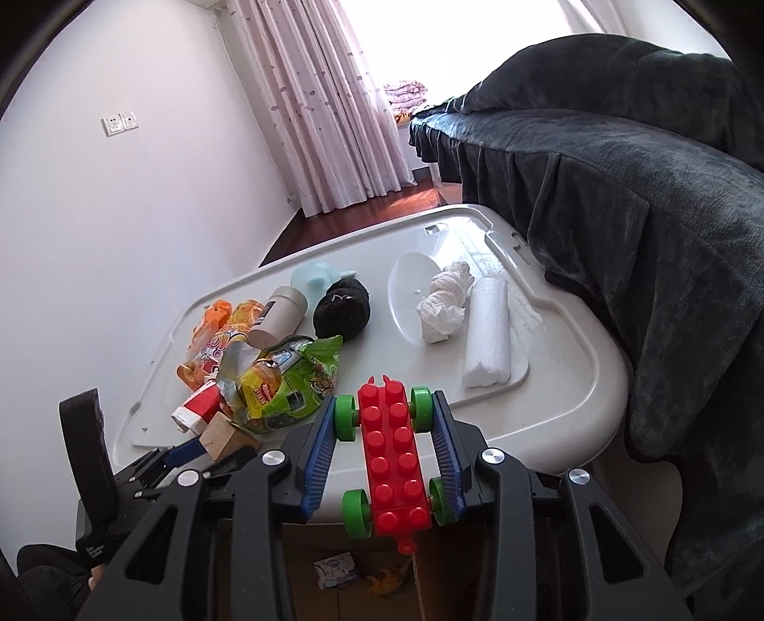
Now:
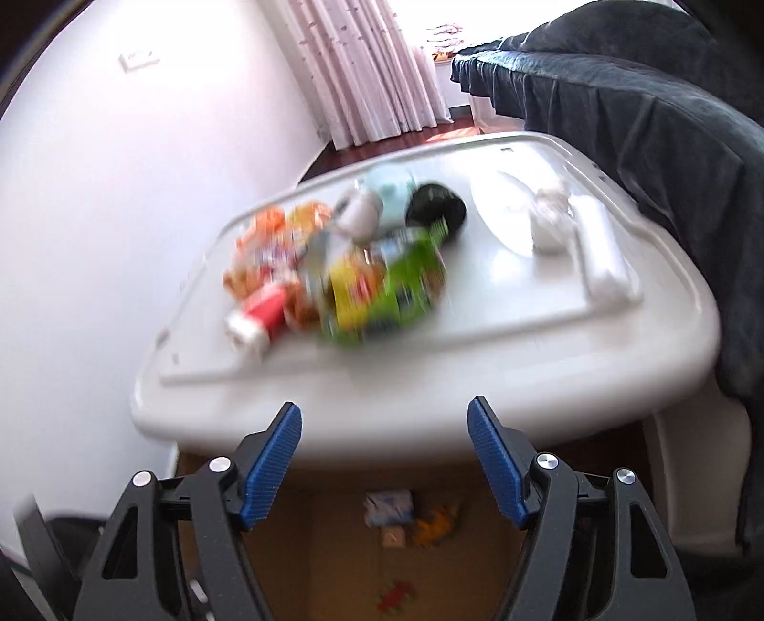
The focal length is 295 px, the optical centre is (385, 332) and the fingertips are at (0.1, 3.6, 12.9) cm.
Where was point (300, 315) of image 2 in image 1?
[228, 407]
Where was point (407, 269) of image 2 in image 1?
[296, 376]
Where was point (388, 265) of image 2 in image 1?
[283, 373]
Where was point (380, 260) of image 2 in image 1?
[278, 368]
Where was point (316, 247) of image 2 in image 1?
[231, 357]
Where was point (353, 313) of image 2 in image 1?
[259, 410]
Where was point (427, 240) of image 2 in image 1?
[309, 353]
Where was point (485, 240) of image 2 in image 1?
[387, 330]
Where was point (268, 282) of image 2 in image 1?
[208, 375]
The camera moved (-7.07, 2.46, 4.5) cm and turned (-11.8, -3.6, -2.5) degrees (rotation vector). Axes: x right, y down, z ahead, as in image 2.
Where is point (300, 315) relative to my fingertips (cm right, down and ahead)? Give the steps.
Same point in image 1: (228, 407)
Lens distortion: too large to triangulate
Depth by eye ≈ 22.3 cm
Right of the camera ≈ -6.7 cm
Down from the camera ≈ -1.3 cm
Offset = (right, down, depth) − fingertips = (-6.7, -1.3, 22.3) − (0.1, 3.6, 12.9) = (-6.8, -4.9, 9.4) cm
Is that point where the fingertips would close? no
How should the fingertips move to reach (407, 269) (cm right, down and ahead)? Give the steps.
Same point in image 1: (296, 376)
Lens distortion: small
With the camera's turn undone = (296, 376) rotated by (11.8, 3.6, 2.5) degrees = (316, 311)
Disparity in x = 316 − 407 = -91 px
Pixels from centre = 316 − 385 = -69 px
Depth = (focal length × move right − pixels from centre × move ahead) ÷ disparity = (295 × (-7.07) − (-69) × 4.5) ÷ (-91) = (-2085.65 − (-310.5)) ÷ (-91) = -1775.15 ÷ (-91) = 19.5 cm
Right of the camera = (x − centre x) × depth ÷ focal length = (407 − 385) × 19.5 ÷ 295 = 1.5 cm
Down from the camera = (y − centre y) × depth ÷ focal length = (269 − 332) × 19.5 ÷ 295 = -4.2 cm
Offset = (right, down, depth) − fingertips = (1.5, -4.2, 19.5) − (0.1, 3.6, 12.9) = (1.4, -7.8, 6.6) cm
Is that point where the fingertips would close? no
